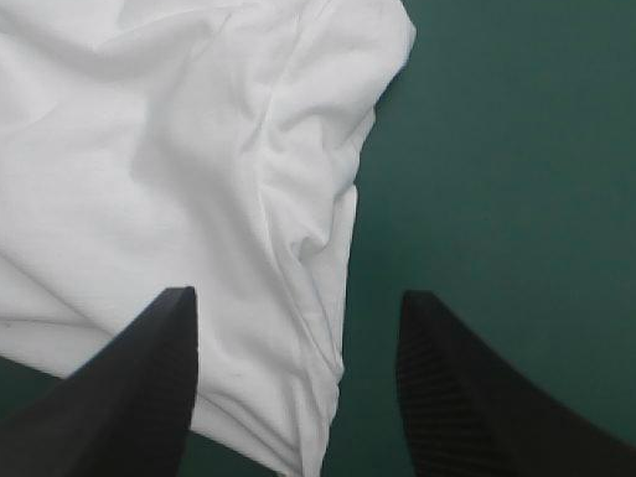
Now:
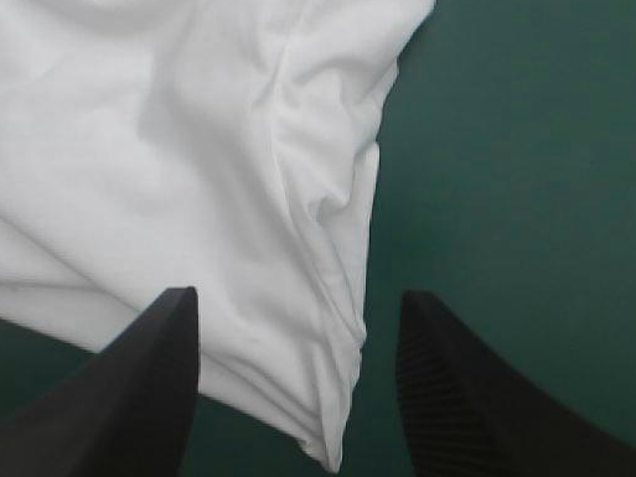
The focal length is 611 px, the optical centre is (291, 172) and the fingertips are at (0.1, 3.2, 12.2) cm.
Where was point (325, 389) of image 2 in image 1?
[305, 422]
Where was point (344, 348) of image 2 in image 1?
[322, 382]
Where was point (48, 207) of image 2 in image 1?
[46, 245]
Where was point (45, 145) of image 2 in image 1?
[43, 185]
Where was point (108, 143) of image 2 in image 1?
[103, 182]
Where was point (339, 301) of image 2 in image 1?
[318, 337]
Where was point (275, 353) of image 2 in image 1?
[257, 387]
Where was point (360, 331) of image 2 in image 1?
[337, 365]
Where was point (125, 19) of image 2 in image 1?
[122, 66]
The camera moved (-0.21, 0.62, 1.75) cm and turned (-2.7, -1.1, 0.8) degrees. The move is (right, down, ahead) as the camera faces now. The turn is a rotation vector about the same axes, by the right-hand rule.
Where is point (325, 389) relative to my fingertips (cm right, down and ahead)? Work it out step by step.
Same point in image 1: (305, 422)
Lens distortion: small
Without the rotation = (305, 422) rotated by (2.7, 1.1, -0.8) degrees = (320, 389)
Parallax in x = 320 - 325 = -5 px, too small to triangulate
Estimated depth ≈ 28.0 cm
Right of the camera = (x - centre x) × depth / focal length = (325 - 291) × 28.0 / 611 = 1.6 cm
Down from the camera = (y - centre y) × depth / focal length = (389 - 172) × 28.0 / 611 = 9.9 cm
From the fingertips = (right, down, depth) - fingertips = (1.6, 9.9, 28.0) - (0.1, 3.2, 12.2) = (1.5, 6.7, 15.8) cm
Between the fingers? no
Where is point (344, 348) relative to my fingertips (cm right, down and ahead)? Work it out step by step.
Same point in image 1: (322, 382)
Lens distortion: small
Without the rotation = (322, 382) rotated by (2.7, 1.1, -0.8) degrees = (336, 350)
Parallax in x = 336 - 344 = -8 px, too small to triangulate
Estimated depth ≈ 28.2 cm
Right of the camera = (x - centre x) × depth / focal length = (344 - 291) × 28.2 / 611 = 2.4 cm
Down from the camera = (y - centre y) × depth / focal length = (348 - 172) × 28.2 / 611 = 8.1 cm
From the fingertips = (right, down, depth) - fingertips = (2.4, 8.1, 28.2) - (0.1, 3.2, 12.2) = (2.3, 4.9, 16.0) cm
Between the fingers? no
